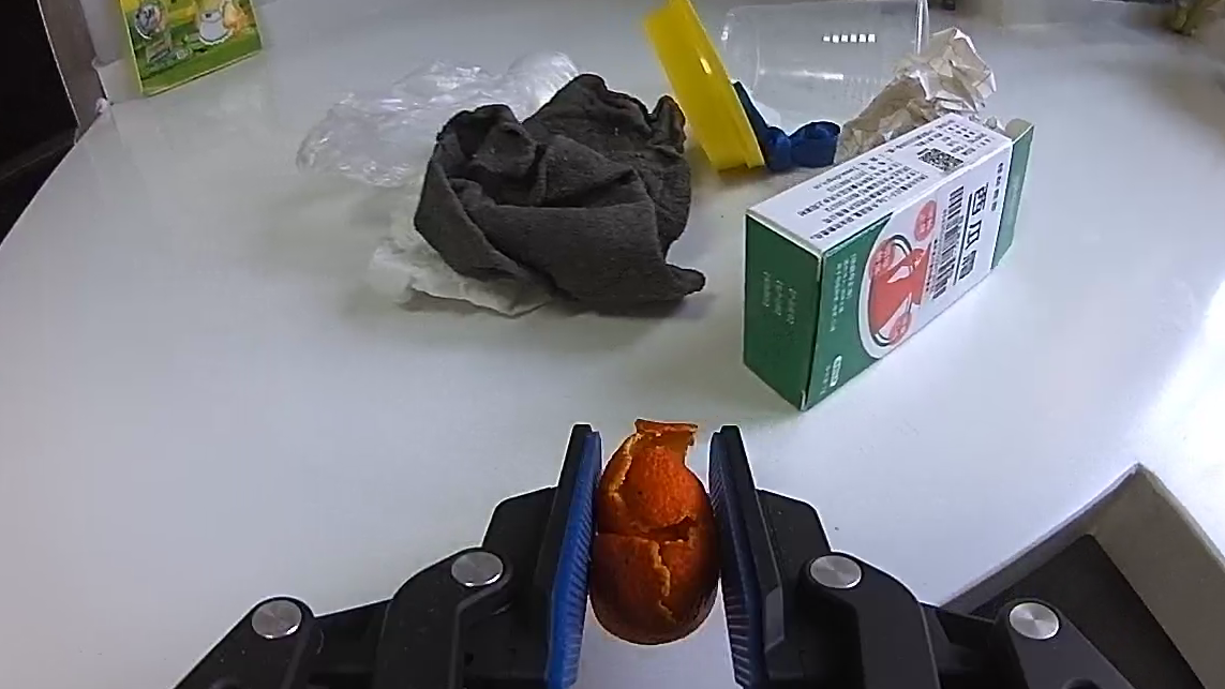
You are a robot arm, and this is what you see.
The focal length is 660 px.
Suppose someone pokes the green-and-white carton at (881, 260) so it slides right in the picture; does it go away from the centre or toward the centre of the frame? away from the centre
To tow the green-and-white carton at (881, 260) toward the nearer side edge of the picture, do you pull it left? no
